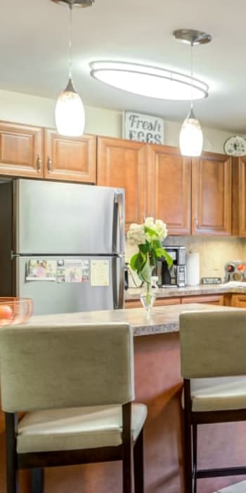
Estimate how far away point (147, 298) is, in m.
2.229
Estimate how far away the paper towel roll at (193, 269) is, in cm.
438.7
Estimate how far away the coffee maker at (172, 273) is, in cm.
410.9
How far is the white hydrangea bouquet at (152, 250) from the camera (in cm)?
214.5
